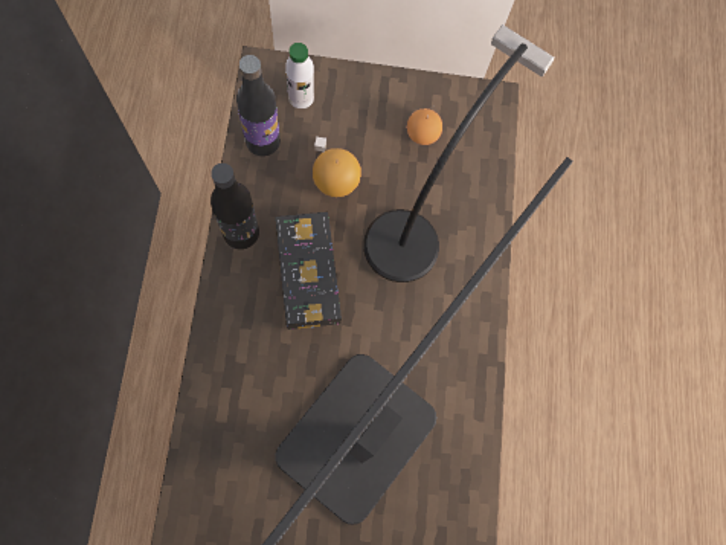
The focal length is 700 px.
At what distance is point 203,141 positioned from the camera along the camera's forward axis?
2094mm

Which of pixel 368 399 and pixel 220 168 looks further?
pixel 368 399

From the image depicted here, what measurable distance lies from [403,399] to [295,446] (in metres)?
0.182

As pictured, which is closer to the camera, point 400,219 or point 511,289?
point 400,219

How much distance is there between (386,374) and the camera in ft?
3.643

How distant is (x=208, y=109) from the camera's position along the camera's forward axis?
2.125 m

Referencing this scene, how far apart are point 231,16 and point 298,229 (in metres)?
1.345

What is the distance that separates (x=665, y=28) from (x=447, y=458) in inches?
73.35

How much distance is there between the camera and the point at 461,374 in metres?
1.127

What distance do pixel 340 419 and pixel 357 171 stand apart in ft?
1.313

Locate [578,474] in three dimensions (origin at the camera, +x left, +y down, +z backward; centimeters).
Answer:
(-58.2, 54.3, -186.9)

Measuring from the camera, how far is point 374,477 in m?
1.064

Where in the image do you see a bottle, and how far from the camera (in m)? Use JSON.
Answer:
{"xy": [234, 208], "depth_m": 1.021}

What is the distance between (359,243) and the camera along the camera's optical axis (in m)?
1.183

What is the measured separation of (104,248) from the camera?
5.335 ft

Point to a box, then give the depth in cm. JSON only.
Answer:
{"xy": [308, 270], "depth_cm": 112.2}

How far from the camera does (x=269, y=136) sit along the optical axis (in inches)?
45.72

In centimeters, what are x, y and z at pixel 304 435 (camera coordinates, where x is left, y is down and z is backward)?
(9.0, 25.0, -107.6)

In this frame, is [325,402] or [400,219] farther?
[400,219]
